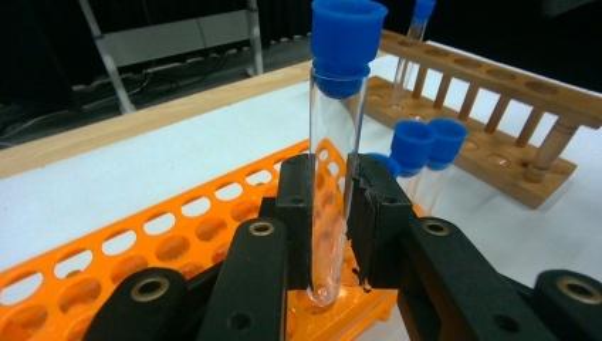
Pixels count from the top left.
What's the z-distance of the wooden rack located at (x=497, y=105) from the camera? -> 11.4 inches.
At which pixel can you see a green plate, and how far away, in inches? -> I don't see any green plate in this image.
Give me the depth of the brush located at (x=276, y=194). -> I can't spot any brush.
